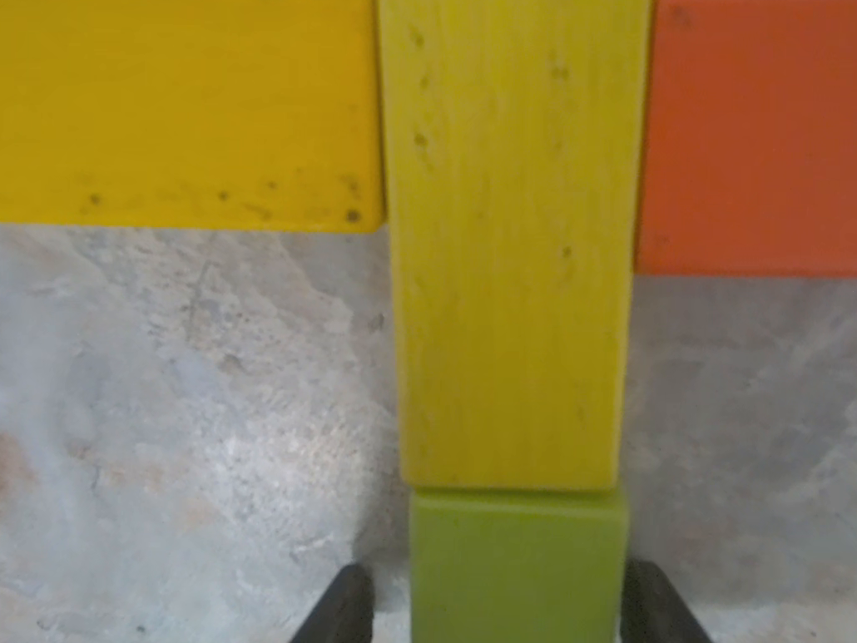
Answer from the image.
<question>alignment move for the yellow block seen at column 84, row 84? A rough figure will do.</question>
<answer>left: 5 cm, up: 8 cm</answer>
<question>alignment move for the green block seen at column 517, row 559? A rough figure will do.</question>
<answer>right: 0 cm, up: 2 cm</answer>
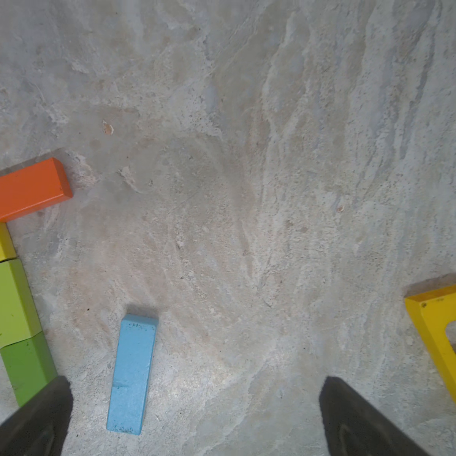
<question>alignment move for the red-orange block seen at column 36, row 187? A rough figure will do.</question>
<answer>left: 13 cm, up: 3 cm</answer>
